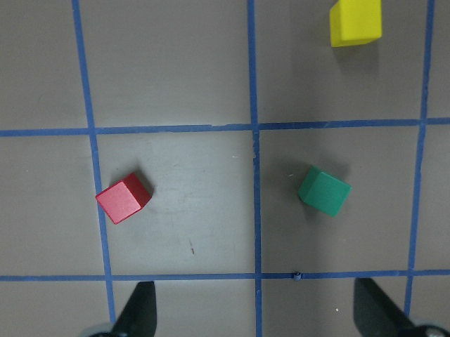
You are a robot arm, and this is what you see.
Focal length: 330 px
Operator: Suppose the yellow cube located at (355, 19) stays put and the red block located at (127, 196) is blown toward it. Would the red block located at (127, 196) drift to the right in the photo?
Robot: Yes
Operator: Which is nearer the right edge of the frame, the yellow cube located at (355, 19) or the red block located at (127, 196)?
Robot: The yellow cube
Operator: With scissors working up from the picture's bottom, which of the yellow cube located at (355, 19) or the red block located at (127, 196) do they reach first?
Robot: The red block
